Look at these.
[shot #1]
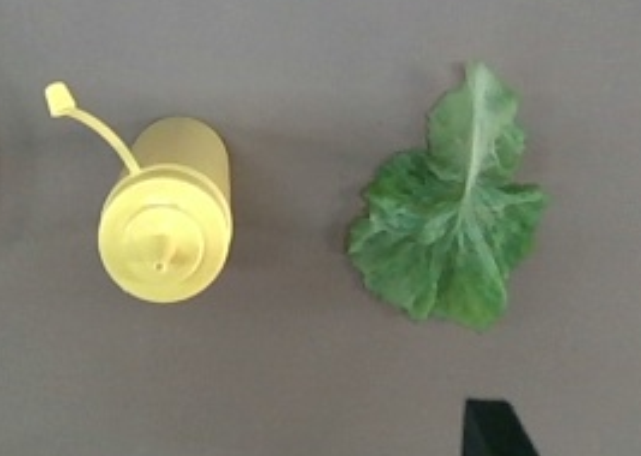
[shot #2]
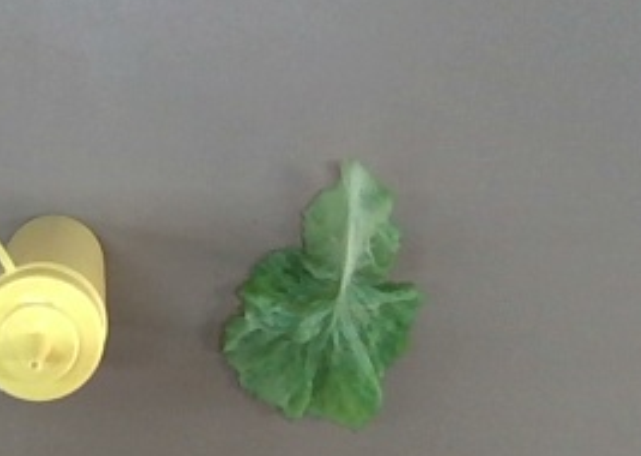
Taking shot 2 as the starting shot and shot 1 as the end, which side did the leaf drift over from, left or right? left
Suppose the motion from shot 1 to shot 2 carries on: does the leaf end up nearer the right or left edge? left
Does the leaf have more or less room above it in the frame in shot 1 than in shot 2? less
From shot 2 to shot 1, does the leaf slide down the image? no
